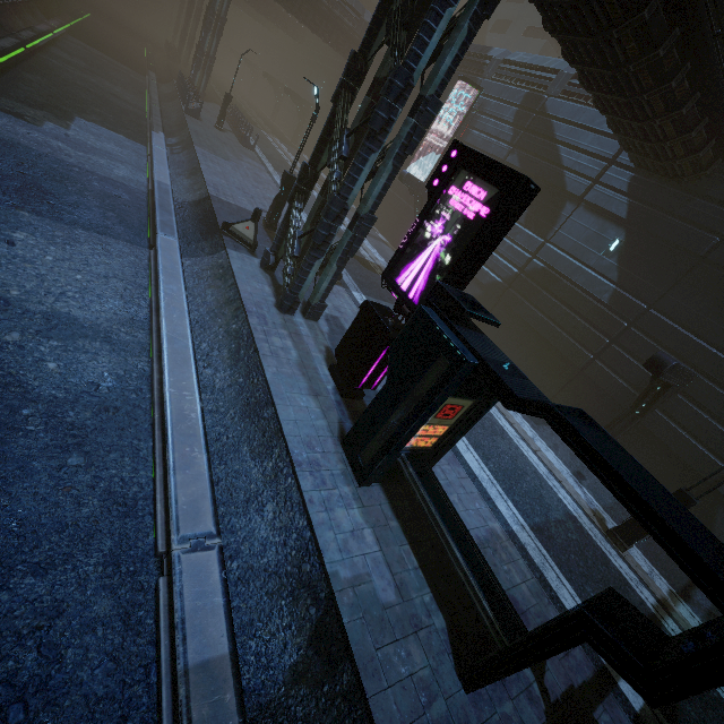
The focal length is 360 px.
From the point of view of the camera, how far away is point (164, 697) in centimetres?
428

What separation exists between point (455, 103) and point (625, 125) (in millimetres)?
16178

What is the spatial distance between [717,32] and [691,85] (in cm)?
144

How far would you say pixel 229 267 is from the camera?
38.4ft

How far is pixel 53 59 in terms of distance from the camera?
22.8 m

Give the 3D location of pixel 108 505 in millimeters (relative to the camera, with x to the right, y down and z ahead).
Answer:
(-3979, 2242, 5672)

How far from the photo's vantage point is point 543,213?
762 inches

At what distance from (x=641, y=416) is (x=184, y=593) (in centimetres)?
1653

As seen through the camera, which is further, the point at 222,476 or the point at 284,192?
the point at 284,192

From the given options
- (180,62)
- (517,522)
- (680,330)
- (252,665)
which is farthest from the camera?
(180,62)

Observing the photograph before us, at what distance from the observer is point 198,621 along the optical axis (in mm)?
4551

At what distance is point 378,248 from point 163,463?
2159 centimetres

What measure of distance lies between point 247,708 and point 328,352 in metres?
7.64

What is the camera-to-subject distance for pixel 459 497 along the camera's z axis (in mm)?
8656

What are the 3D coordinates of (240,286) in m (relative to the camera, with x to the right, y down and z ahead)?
(-3.65, -2.26, 10.85)

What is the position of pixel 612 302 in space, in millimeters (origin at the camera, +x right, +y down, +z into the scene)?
(11086, -2628, 16016)

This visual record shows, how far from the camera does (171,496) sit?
5543 mm

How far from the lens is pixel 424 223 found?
26.5ft

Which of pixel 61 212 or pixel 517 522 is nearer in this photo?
pixel 517 522

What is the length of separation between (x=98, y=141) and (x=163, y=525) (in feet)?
61.7

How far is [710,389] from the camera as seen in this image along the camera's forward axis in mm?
13156

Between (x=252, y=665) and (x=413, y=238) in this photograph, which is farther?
(x=413, y=238)

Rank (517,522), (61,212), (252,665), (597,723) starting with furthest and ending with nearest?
1. (61,212)
2. (517,522)
3. (597,723)
4. (252,665)
